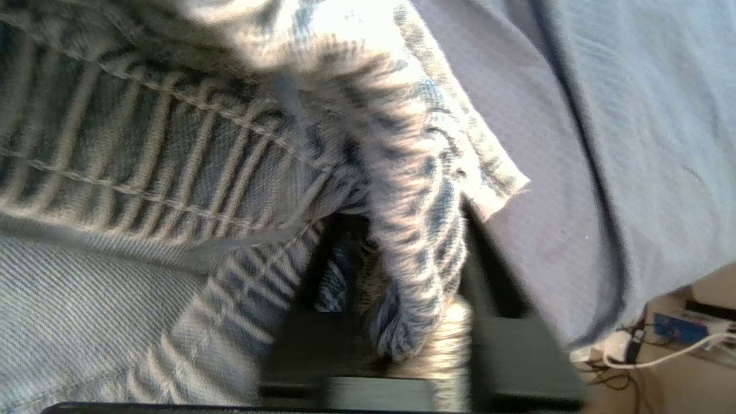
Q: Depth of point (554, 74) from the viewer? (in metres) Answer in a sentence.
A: The camera is separated from point (554, 74) by 0.264 metres.
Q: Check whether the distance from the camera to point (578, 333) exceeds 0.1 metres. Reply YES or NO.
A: YES.
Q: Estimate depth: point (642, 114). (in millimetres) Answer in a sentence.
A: The camera is separated from point (642, 114) by 312 millimetres.
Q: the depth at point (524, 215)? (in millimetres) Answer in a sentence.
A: Along the camera's viewing axis, point (524, 215) is 264 millimetres out.
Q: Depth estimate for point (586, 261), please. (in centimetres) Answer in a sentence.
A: The estimated depth of point (586, 261) from the camera is 29.7 centimetres.
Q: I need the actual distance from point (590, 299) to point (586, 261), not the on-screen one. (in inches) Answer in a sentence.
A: distance from point (590, 299) to point (586, 261) is roughly 1.4 inches
